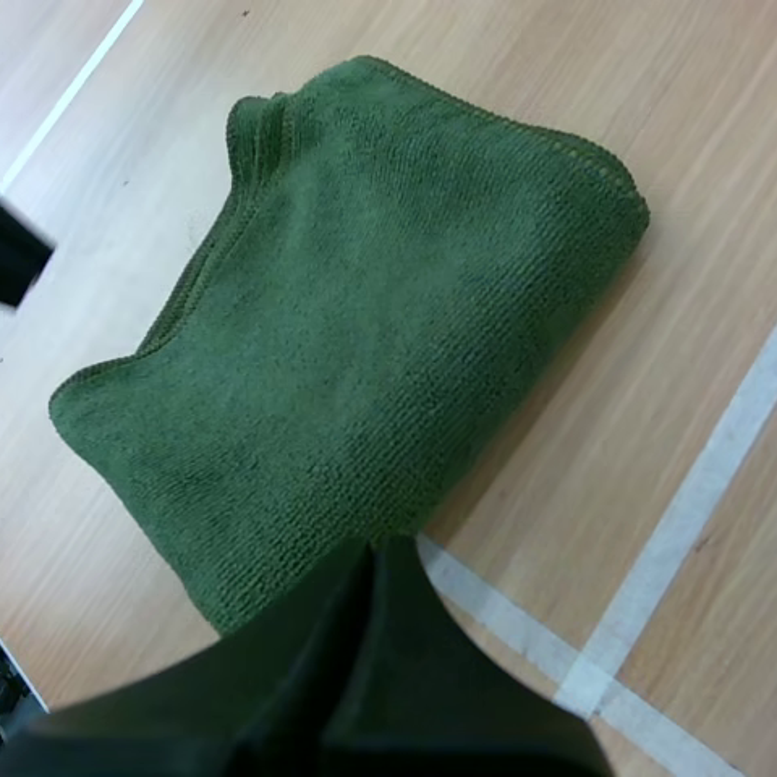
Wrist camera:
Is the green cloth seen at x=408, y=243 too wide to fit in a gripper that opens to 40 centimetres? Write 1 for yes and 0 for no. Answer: 0
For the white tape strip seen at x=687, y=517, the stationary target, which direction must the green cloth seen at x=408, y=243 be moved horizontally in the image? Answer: Right
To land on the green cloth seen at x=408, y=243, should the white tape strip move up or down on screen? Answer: Up
